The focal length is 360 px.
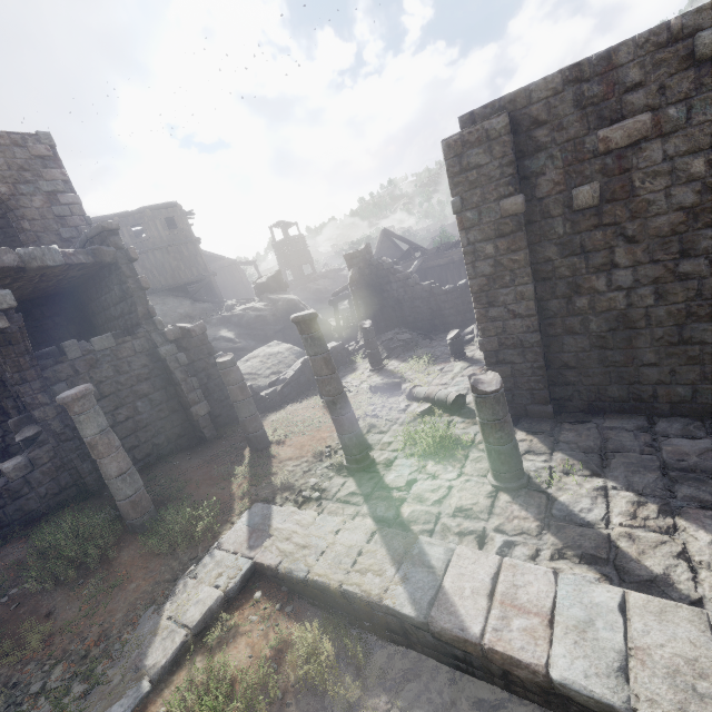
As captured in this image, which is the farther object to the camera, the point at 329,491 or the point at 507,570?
the point at 329,491

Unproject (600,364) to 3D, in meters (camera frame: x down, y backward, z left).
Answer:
(0.18, -7.69, -5.28)

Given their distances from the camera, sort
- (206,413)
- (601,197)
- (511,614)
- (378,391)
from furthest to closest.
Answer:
(378,391)
(206,413)
(601,197)
(511,614)

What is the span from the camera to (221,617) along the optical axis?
5.62 meters

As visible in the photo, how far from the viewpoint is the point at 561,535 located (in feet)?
17.6

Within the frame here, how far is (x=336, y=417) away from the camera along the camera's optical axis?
8.24 m

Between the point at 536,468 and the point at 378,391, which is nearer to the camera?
the point at 536,468

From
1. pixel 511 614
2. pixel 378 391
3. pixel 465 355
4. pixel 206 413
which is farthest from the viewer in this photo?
pixel 465 355

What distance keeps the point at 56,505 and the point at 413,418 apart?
9.32m

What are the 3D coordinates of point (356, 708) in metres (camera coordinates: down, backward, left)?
(4.18, -4.22, -0.01)

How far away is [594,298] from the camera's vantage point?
7.25 metres

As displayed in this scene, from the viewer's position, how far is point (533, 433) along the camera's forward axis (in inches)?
316

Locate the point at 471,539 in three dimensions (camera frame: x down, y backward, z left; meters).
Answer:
(2.95, -5.75, -1.86)

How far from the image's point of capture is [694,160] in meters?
5.87

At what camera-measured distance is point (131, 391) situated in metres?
10.3

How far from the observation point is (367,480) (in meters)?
8.11

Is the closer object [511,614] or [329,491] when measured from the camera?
[511,614]

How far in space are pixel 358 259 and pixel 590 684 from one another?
63.3ft

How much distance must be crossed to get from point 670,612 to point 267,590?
5485 mm

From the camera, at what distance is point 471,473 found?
730 centimetres

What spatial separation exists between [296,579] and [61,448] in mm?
7178

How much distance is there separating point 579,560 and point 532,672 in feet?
5.96

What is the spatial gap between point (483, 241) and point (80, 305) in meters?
14.0
